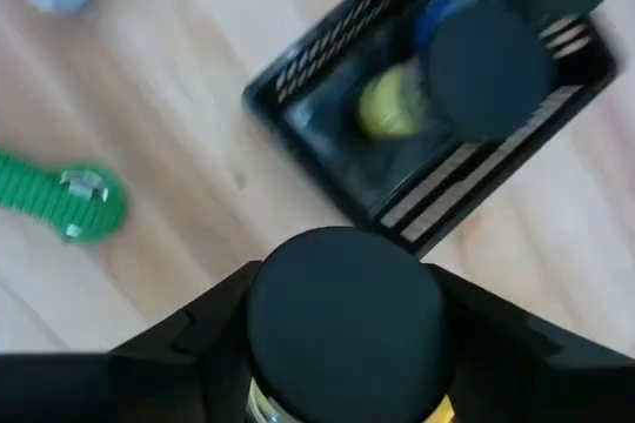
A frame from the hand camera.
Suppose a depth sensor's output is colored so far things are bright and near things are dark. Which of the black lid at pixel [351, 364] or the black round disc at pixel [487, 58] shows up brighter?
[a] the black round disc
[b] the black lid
[a] the black round disc
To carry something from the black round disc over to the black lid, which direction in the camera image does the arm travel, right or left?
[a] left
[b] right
[a] left
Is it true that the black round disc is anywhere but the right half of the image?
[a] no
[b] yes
[a] no
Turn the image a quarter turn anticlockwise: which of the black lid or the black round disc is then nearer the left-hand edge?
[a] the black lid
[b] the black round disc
[b] the black round disc
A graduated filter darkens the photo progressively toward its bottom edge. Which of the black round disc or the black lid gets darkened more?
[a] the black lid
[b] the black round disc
[a] the black lid
